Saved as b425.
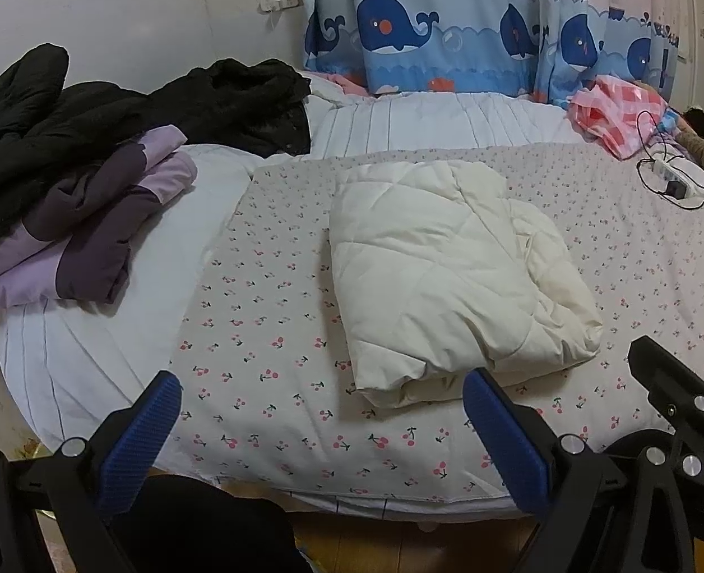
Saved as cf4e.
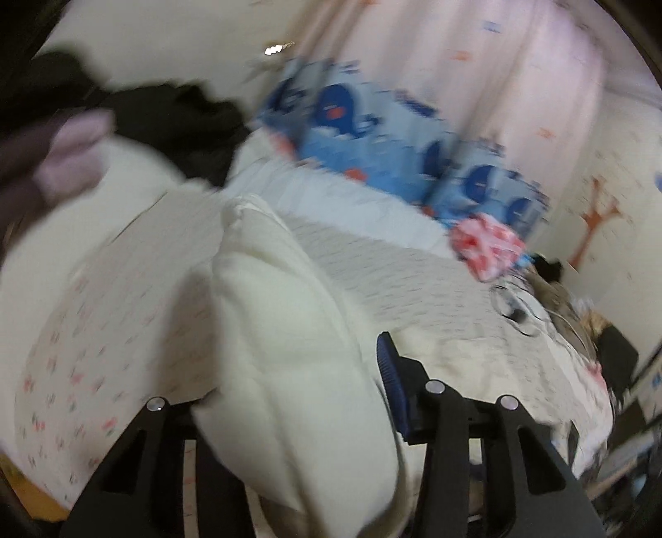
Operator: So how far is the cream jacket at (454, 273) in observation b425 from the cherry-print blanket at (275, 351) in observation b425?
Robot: Approximately 204 millimeters.
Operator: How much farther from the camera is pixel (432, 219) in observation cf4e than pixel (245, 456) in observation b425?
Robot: 737 millimeters.
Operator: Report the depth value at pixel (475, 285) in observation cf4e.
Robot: Approximately 759 millimeters.
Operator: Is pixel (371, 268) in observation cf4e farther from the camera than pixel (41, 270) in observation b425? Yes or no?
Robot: Yes.
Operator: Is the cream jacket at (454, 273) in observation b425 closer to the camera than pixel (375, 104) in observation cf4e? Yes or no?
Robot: Yes.
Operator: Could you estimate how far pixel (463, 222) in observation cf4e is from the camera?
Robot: Approximately 896 millimeters.
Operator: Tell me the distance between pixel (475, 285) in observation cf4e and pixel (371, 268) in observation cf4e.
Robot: Approximately 420 millimeters.
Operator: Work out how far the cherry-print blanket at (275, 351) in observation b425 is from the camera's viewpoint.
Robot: Approximately 365 millimeters.
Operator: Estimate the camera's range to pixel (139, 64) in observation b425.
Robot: Approximately 766 millimeters.
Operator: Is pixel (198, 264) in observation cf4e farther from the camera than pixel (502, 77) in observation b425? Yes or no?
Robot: No.
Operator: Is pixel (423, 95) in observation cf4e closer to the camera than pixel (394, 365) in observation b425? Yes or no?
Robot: No.
